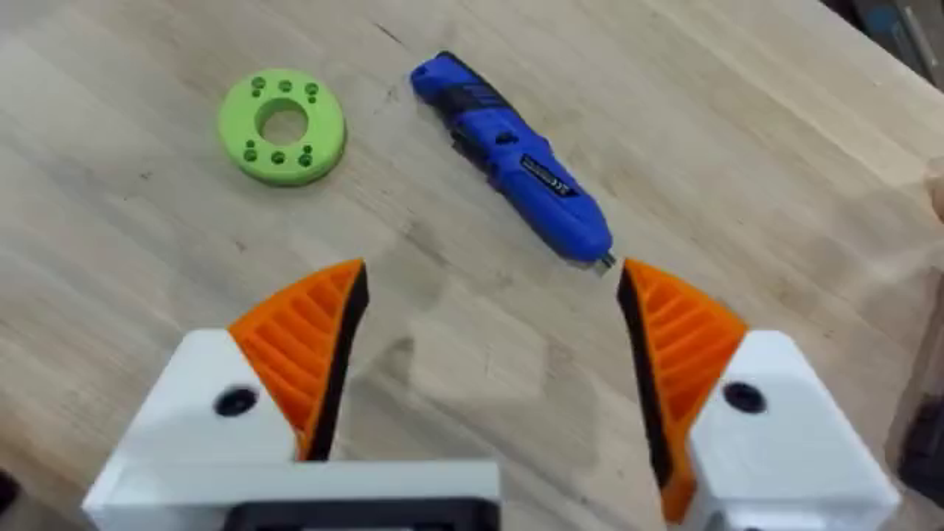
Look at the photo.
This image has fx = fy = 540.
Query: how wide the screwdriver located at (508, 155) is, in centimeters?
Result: 5.4 centimeters
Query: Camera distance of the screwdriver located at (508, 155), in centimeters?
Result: 40.5 centimeters
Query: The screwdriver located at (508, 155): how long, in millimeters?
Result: 217 millimeters
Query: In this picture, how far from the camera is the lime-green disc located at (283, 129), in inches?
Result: 16.3 inches
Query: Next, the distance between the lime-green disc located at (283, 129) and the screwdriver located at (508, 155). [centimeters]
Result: 17.3 centimeters
